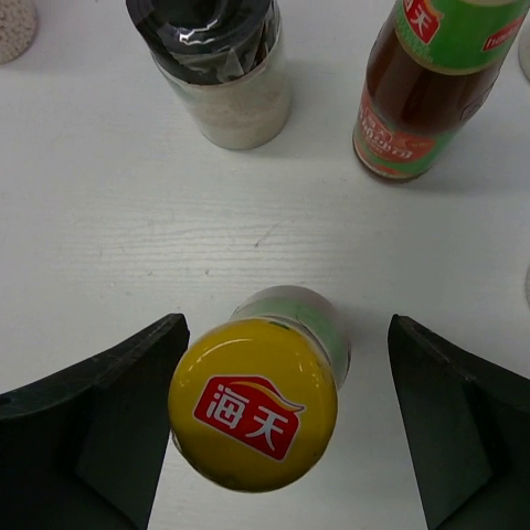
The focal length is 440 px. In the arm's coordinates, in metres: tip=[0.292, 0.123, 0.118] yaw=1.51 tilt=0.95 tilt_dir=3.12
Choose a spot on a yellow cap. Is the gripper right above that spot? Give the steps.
Yellow cap: at (254, 404)
Where the gripper would land: (285, 324)
Error right in the image: about 0.000 m
Error up in the image: about -0.011 m
Image right, in the arm's axes = (cos(yaw), sin(yaw)) = (cos(1.51), sin(1.51)) = (0.061, 0.998)
Image up, in the arm's axes = (-sin(yaw), cos(yaw)) = (-0.998, 0.061)
Move = error right * image right + error up * image up = 0.000 * (0.061, 0.998) + (-0.011) * (-0.998, 0.061) = (0.011, -0.001) m
Target = tip + move = (0.292, 0.123) + (0.011, -0.001) = (0.303, 0.122) m
Length of the move = sqrt(0.011^2 + (-0.001)^2) = 0.011 m
Lined up (within 0.02 m)? 0.011 < 0.02, so yes
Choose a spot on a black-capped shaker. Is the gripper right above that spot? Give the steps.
Black-capped shaker: at (218, 67)
Where the gripper would land: (285, 324)
Error right in the image: about -0.029 m
Error up in the image: about 0.104 m
Image right, in the arm's axes = (cos(yaw), sin(yaw)) = (cos(1.51), sin(1.51)) = (0.061, 0.998)
Image up, in the arm's axes = (-sin(yaw), cos(yaw)) = (-0.998, 0.061)
Move = error right * image right + error up * image up = -0.029 * (0.061, 0.998) + 0.104 * (-0.998, 0.061) = (-0.106, -0.023) m
Target = tip + move = (0.292, 0.123) + (-0.106, -0.023) = (0.186, 0.100) m
Length of the move = sqrt((-0.106)^2 + (-0.023)^2) = 0.108 m
Lined up (within 0.02 m)? 0.108 >= 0.02, so no
